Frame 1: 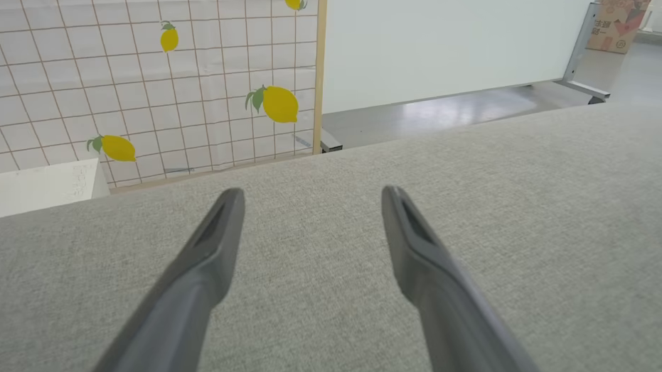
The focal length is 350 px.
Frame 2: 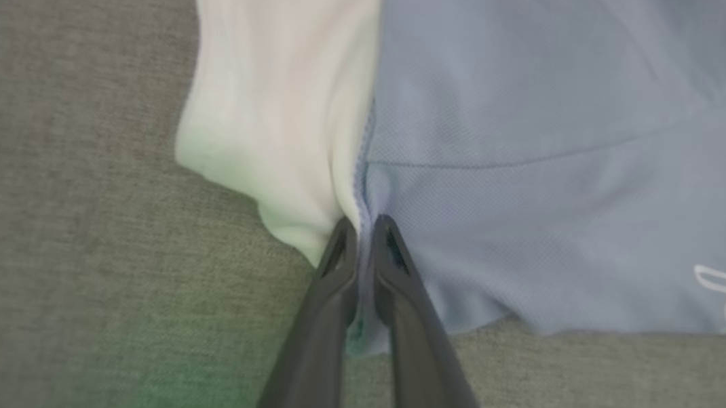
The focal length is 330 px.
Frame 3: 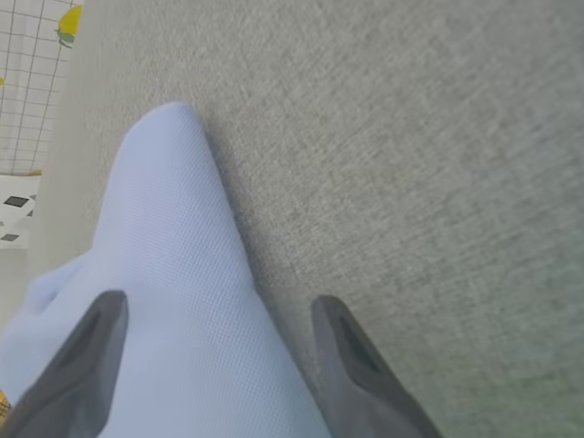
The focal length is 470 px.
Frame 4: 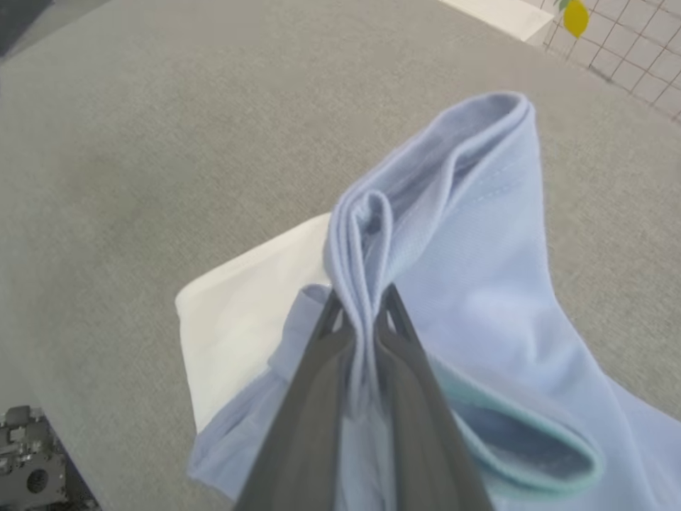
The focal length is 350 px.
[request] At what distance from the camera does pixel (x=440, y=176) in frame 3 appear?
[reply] The depth is 3.9 inches.
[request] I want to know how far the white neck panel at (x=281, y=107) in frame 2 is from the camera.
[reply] I'd say 3.8 inches.
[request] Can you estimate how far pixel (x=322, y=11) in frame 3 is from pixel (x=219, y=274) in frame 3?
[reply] 2.9 inches
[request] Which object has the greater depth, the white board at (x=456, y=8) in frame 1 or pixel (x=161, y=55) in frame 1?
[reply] The white board at (x=456, y=8) in frame 1 is the more distant one.
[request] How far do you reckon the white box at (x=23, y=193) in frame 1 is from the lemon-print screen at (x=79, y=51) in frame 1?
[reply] Best guess: 10.2 inches.
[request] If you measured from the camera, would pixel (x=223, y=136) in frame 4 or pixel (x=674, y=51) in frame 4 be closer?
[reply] The nearer one is pixel (x=223, y=136) in frame 4.
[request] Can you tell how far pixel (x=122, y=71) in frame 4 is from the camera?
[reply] Somewhere near 12.6 inches.
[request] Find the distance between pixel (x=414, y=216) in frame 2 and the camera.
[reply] It's roughly 3.9 inches from the lens.
